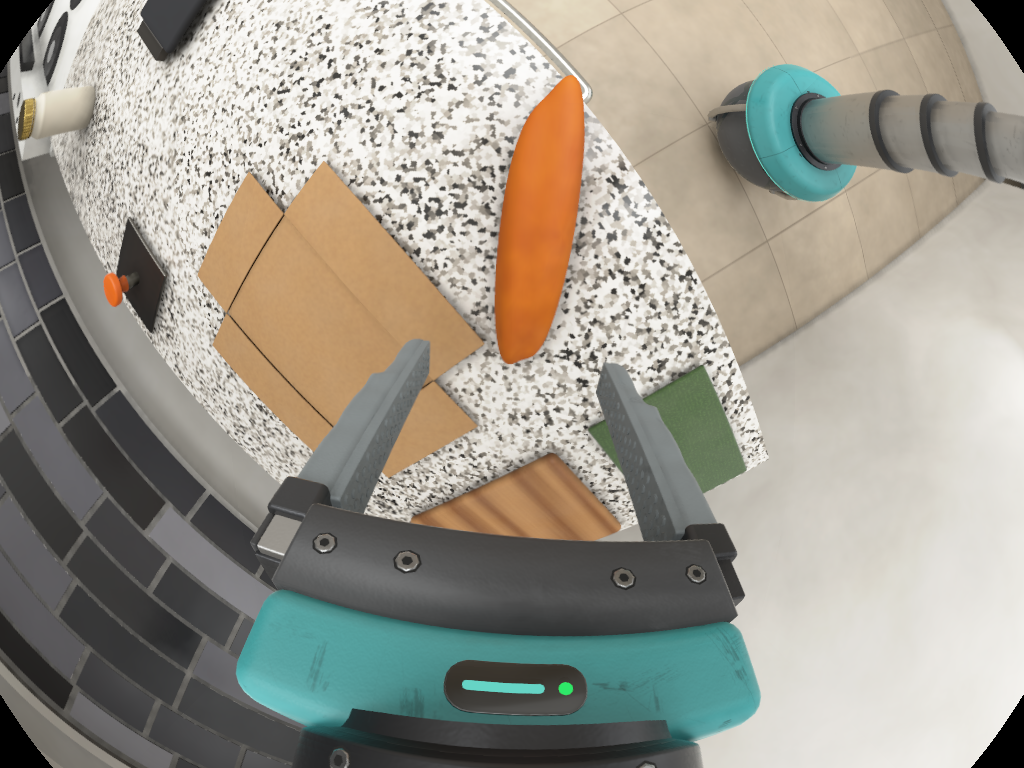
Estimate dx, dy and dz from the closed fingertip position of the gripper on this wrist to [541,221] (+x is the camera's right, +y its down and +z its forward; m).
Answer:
(0.017, -0.092, 0.038)

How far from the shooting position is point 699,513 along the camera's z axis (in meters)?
0.08

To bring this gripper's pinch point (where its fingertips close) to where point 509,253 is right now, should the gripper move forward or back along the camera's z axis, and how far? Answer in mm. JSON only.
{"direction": "forward", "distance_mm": 57}

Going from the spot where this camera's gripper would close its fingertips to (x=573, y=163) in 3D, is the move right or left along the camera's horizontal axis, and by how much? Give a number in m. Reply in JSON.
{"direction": "right", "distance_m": 0.035}

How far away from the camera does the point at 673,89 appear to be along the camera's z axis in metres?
0.76

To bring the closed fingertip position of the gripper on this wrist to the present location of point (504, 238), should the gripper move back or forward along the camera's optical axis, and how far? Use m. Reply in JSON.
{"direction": "forward", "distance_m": 0.056}

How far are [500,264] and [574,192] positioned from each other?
0.231 feet

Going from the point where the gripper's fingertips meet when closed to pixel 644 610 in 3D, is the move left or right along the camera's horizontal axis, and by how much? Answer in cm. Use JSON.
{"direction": "right", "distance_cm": 2.0}

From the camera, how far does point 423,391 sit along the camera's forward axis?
31.6 centimetres

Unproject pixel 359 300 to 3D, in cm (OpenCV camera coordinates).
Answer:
(-12.6, -6.9, 27.5)

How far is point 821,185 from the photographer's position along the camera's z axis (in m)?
0.53

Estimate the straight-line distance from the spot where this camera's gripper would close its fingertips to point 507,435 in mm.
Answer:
184

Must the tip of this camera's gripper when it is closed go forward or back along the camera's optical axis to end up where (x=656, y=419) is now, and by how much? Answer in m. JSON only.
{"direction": "back", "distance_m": 0.044}

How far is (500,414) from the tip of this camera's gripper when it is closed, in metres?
0.17

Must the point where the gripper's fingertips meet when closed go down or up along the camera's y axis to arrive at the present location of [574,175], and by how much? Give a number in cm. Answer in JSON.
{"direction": "up", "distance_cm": 11.7}

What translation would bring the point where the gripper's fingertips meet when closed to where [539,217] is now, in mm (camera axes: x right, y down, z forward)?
(15, -95, 38)

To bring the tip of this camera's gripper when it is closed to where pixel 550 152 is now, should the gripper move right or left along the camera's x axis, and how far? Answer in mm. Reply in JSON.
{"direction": "right", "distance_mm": 21}

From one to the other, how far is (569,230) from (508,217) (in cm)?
4.0

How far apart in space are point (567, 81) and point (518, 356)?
199mm

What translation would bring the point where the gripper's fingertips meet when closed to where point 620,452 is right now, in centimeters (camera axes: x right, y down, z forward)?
(3.8, 3.3, -4.2)
